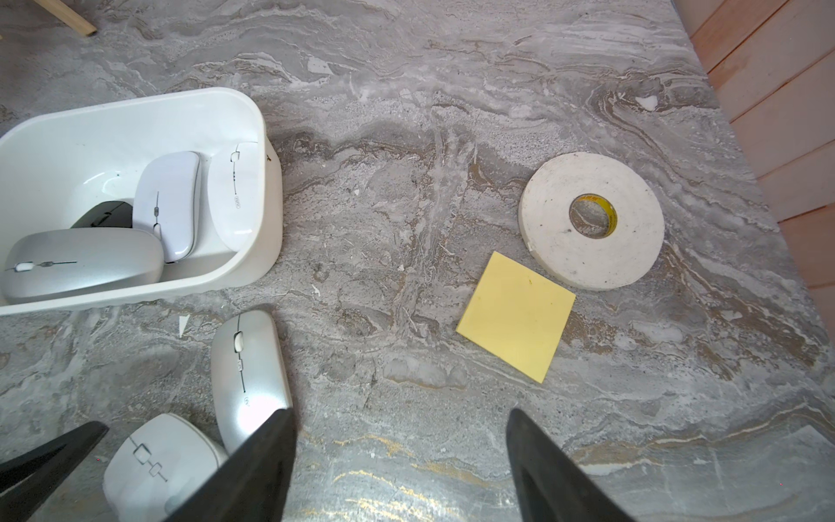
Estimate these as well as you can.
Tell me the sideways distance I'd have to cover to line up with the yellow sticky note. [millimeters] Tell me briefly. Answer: Roughly 94 mm right for the yellow sticky note.
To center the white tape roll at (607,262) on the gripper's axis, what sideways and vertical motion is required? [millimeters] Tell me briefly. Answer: Go 178 mm right and 29 mm down.
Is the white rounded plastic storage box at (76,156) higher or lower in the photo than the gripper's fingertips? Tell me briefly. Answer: In the photo, the white rounded plastic storage box at (76,156) appears higher than the gripper's fingertips.
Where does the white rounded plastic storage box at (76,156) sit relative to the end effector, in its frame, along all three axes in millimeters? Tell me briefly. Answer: I'd say 324 mm left, 42 mm up and 234 mm forward.
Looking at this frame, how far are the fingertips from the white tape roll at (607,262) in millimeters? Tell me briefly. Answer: It measures 244 mm.
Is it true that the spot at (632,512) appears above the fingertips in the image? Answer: No.
